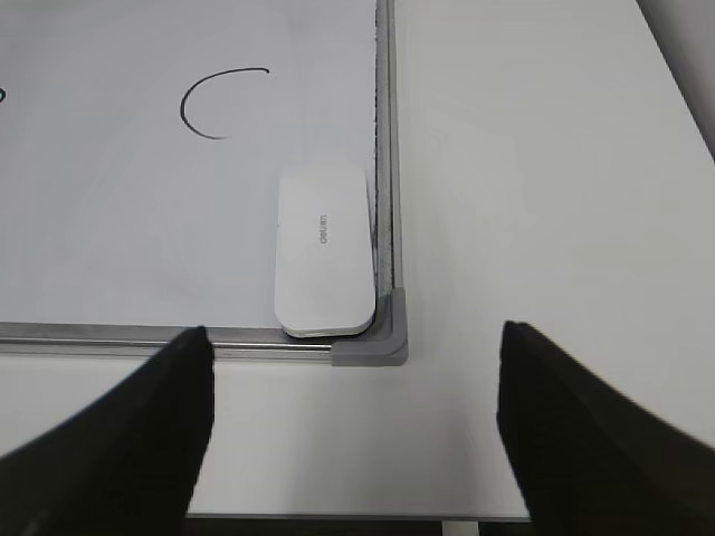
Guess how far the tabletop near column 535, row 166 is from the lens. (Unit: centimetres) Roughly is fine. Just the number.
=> 43
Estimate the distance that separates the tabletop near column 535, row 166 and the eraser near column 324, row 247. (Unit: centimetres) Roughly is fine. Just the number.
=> 19
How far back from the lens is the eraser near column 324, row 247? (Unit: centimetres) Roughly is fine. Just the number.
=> 36
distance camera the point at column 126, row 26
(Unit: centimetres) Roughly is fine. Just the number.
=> 52
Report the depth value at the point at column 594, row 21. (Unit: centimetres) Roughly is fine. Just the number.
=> 54
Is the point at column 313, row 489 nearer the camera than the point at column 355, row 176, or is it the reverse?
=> point at column 313, row 489
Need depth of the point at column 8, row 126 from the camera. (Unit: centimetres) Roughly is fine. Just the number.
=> 45
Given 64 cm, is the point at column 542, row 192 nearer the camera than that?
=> yep
